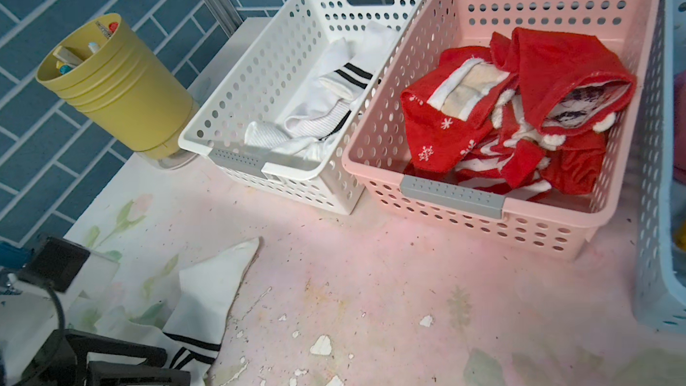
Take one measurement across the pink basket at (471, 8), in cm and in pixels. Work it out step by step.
Real span ≈ 22.2 cm
Edges: (399, 45), (637, 109)
Apparent span = √((637 - 399)² + (109 - 45)²) = 246 px
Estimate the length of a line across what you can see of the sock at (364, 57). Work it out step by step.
Real span ≈ 12.0 cm
Edges: (334, 92), (391, 28)
Apparent span = √((391 - 334)² + (92 - 28)²) = 86 px
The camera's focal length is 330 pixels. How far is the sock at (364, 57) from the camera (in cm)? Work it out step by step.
Distance from the camera = focal length · real span / apparent span = 330 · 12.0 / 86 = 46.0 cm
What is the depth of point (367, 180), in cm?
30.6
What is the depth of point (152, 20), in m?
0.582
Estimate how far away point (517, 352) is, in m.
0.261
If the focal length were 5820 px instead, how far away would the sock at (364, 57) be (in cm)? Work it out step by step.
Distance from the camera = focal length · real span / apparent span = 5820 · 12.0 / 86 = 812.1 cm
